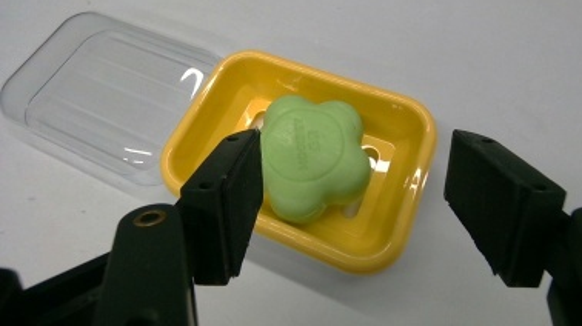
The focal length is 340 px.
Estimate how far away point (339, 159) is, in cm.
15.4
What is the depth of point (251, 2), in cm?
26.2
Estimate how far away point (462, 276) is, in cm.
17.4
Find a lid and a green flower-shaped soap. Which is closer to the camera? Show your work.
Lid: pixel (100, 102), depth ~ 23.1 cm
Green flower-shaped soap: pixel (316, 157), depth ~ 15.5 cm
Comparison: 15.5 < 23.1
Closer: green flower-shaped soap
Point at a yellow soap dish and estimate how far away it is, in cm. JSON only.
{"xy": [385, 249], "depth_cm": 14.7}
